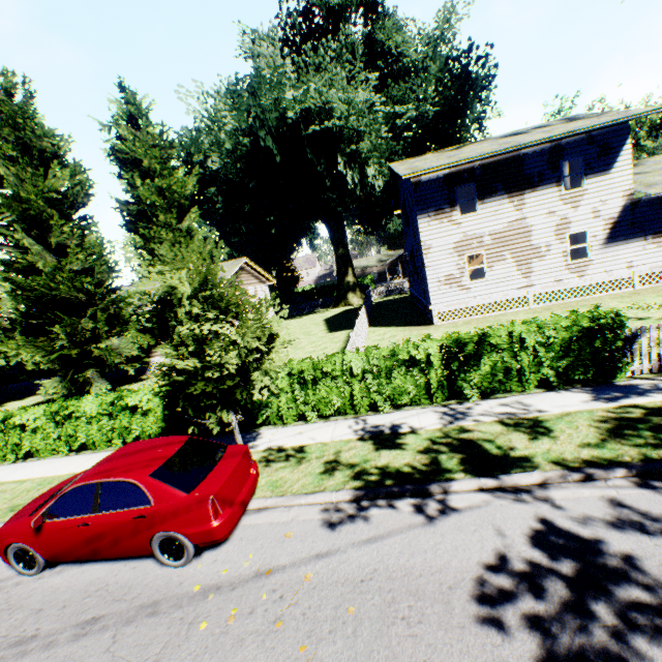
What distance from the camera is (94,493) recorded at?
5.66 meters

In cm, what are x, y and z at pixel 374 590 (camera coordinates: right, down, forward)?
(58, 342, 438)

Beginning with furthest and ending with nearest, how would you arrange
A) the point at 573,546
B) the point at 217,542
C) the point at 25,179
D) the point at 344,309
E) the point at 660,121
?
1. the point at 660,121
2. the point at 344,309
3. the point at 25,179
4. the point at 217,542
5. the point at 573,546

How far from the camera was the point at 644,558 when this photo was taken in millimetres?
4043

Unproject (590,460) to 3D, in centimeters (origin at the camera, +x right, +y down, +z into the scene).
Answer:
(446, 224, 570)

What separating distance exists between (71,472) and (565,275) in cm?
2246

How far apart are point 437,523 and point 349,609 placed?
6.05 feet

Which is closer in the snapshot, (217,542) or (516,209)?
(217,542)

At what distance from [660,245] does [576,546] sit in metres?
19.2

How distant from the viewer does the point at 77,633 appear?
15.3 feet

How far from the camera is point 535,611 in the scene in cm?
373

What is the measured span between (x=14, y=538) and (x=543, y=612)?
828 centimetres

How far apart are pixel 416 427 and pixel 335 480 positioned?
250cm

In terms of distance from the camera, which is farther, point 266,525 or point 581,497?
point 266,525

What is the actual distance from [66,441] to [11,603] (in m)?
6.60

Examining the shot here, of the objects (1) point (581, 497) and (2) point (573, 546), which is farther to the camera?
(1) point (581, 497)

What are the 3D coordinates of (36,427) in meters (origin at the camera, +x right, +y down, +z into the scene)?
(-9.95, 3.27, 11.19)

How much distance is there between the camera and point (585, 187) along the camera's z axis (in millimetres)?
16422

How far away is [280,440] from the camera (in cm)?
893

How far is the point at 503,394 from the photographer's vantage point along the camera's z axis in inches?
344

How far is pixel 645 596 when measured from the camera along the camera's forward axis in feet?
12.0

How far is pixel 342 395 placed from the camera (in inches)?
364

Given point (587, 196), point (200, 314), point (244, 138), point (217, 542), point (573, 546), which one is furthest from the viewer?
point (244, 138)
